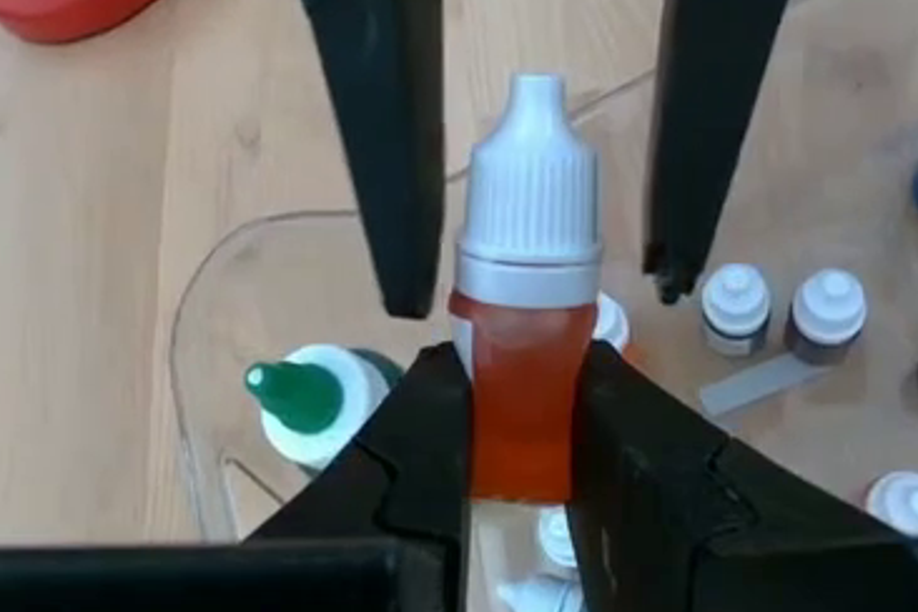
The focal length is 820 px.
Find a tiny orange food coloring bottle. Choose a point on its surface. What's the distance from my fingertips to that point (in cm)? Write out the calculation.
Where the fingertips would meet: pixel (503, 364), depth ≈ 11.0 cm
Tiny orange food coloring bottle: pixel (525, 297), depth ≈ 9.2 cm
Ahead = object depth - fingertip depth = 9.2 - 11.0 = -1.8 cm
Right of the fingertips ≈ 0.1 cm
Down from the fingertips ≈ -1.1 cm
Total distance = √(ahead² + right² + down²) = √((-1.8)² + 0.1² + (-1.1)²) = 2.1 cm
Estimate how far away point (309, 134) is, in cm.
33.8
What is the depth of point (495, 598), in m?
0.246
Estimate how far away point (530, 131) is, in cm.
9.4
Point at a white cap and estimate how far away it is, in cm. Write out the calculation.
Pixel: (530, 234)
Edges: (529, 76), (529, 307)
Apparent span = 307 - 76 = 231 px
Actual span ≈ 2.7 cm
Depth = focal length × actual span / apparent span = 820 × 2.7 / 231 = 9.6 cm
